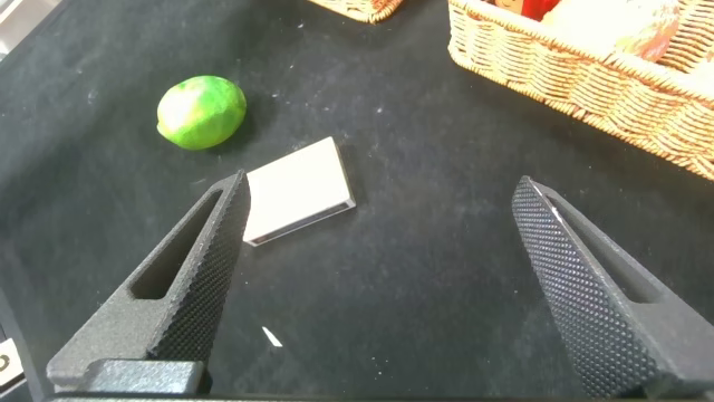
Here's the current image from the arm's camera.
**Which one's further back, the spot at pixel 78,123 or the spot at pixel 431,340?**
Ranking the spot at pixel 78,123 and the spot at pixel 431,340 by depth, the farther comes out as the spot at pixel 78,123.

**What's the length of the vector from the spot at pixel 78,123 to the spot at pixel 397,285?**
The estimated distance from the spot at pixel 397,285 to the spot at pixel 78,123 is 18.2 inches.

**In this picture, how far from the camera is the spot at pixel 507,145?**
In this image, the depth of the spot at pixel 507,145 is roughly 10.8 inches.

